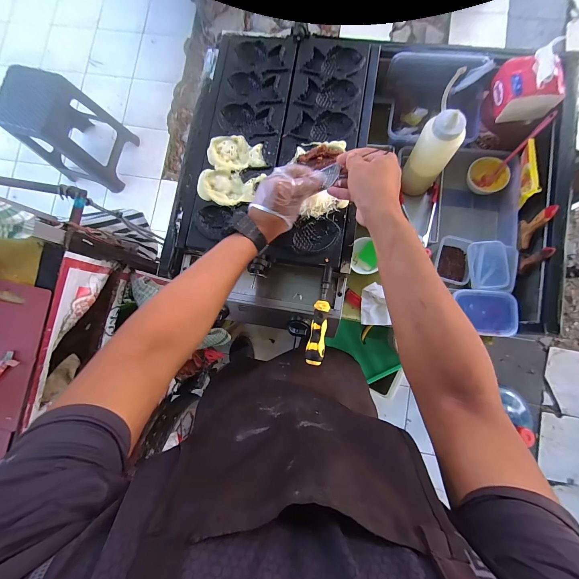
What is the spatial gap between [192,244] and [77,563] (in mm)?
497

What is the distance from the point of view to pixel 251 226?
442mm

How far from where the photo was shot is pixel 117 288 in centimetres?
74.7

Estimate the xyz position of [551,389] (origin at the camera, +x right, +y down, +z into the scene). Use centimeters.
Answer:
(118.9, 45.3, 127.3)

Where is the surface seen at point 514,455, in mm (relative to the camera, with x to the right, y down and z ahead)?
(203, 150, 252)

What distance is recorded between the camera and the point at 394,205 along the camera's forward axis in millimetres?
361

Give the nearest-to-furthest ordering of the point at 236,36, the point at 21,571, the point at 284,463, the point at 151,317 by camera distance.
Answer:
the point at 21,571 < the point at 284,463 < the point at 151,317 < the point at 236,36

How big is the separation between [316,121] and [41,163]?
186.2cm

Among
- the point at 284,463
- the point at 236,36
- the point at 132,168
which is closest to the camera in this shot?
the point at 284,463

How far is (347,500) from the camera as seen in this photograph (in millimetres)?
200

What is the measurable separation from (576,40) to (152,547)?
95.34 inches

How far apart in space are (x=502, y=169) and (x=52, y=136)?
1714 millimetres

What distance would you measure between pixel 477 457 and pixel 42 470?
0.35 meters

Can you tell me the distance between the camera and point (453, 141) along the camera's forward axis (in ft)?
1.84

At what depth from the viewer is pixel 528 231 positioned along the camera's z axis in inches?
23.51

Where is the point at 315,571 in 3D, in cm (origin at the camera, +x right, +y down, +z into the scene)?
(1.6, 17.1, 17.0)

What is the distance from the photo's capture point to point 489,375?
0.31m

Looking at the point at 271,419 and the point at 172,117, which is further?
the point at 172,117

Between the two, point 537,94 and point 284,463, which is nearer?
point 284,463

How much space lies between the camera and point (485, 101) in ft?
2.14

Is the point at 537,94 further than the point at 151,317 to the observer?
Yes

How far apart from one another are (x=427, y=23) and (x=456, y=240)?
167.4cm

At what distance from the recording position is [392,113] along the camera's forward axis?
27.06 inches
